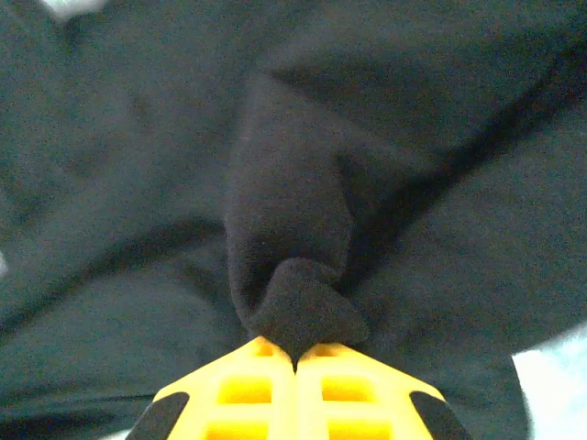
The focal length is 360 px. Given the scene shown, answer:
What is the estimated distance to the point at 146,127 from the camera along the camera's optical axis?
24.0cm

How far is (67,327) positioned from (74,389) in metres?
0.044

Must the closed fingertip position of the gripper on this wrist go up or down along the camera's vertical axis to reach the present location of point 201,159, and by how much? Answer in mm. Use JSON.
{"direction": "up", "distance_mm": 73}

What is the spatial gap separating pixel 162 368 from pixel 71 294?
8.3 cm

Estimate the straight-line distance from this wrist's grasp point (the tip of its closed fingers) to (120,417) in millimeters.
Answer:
227

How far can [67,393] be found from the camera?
250 millimetres

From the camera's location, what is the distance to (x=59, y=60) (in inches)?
10.33

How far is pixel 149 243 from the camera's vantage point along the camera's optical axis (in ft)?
0.787

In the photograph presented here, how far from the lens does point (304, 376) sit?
0.226ft

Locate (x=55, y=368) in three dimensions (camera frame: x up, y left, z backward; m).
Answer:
(-0.107, 0.170, -0.250)

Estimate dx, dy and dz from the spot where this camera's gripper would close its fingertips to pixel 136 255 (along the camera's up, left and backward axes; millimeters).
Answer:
(9, 109, -148)

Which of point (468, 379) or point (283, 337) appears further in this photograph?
point (468, 379)

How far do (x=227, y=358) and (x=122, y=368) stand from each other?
20.9 cm

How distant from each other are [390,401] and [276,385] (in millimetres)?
21

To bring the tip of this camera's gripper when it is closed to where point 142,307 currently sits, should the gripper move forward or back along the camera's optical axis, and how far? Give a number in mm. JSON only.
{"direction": "forward", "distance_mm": 145}

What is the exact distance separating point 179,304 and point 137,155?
0.339ft

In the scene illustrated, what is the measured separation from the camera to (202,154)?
0.771 ft

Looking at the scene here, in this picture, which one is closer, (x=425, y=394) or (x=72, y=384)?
(x=425, y=394)

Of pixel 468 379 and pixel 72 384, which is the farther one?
pixel 72 384

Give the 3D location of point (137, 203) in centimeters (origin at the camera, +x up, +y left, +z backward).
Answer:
(0.9, 10.7, -23.9)

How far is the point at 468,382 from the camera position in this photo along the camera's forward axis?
0.666ft

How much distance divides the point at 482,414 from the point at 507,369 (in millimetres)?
32

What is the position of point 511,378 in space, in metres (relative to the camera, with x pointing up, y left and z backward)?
(-0.091, -0.120, -0.199)

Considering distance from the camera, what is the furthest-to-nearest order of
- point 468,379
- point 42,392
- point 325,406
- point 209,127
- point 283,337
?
point 42,392 > point 209,127 > point 468,379 > point 283,337 > point 325,406

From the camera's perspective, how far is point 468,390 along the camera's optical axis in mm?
204

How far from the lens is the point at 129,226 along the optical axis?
24.0 cm

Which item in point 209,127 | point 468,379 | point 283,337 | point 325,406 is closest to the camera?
point 325,406
